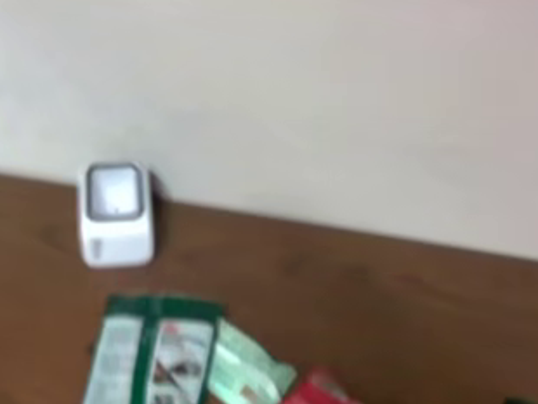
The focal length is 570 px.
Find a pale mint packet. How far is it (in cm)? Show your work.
Pixel: (249, 375)
Edge pixels: (213, 355), (278, 402)
Size in the image = √((278 − 213)² + (402 − 355)²) = 80 px
True size ≈ 8.5 cm
Depth = focal length × true size / size in the image = 570 × 8.5 / 80 = 60.6 cm
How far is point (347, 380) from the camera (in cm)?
63.3
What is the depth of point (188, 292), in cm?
71.0
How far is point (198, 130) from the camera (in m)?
0.726
